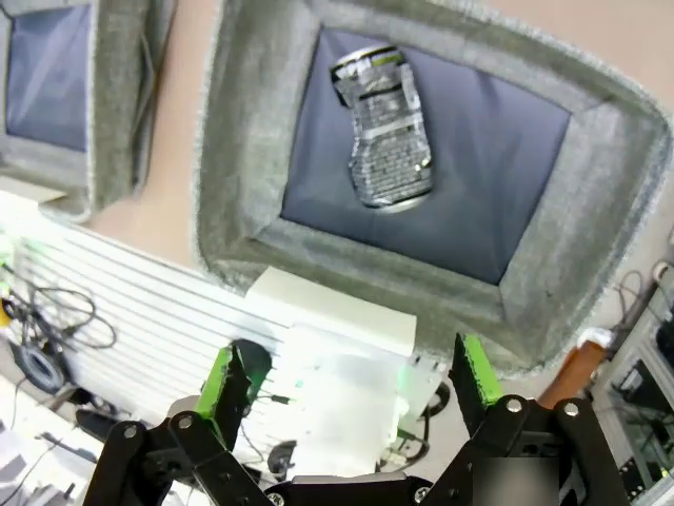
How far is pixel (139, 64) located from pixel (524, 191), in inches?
13.0 in.

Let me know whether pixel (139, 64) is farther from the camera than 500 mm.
No.

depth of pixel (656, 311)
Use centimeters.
106.3 cm.

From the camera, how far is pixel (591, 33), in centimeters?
22.1 cm.

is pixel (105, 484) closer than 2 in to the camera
No.

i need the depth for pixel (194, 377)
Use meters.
0.649 m.

